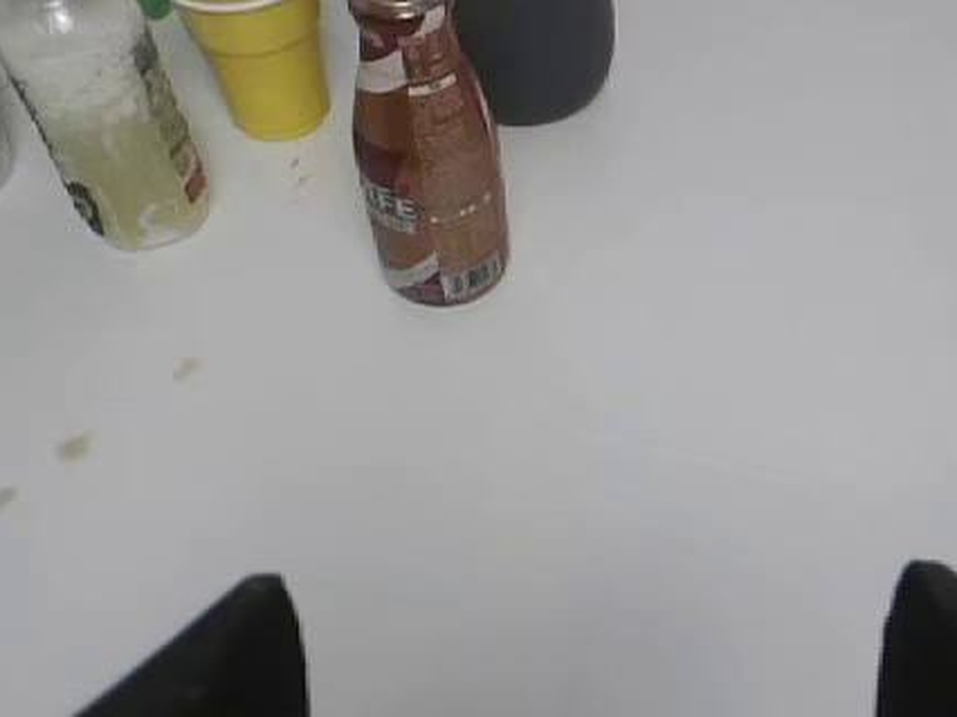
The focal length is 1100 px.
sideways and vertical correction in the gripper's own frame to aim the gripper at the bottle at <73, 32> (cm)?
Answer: Move the gripper 18.6 centimeters to the left and 3.5 centimeters up.
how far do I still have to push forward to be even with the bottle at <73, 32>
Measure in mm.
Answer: Roughly 337 millimeters.
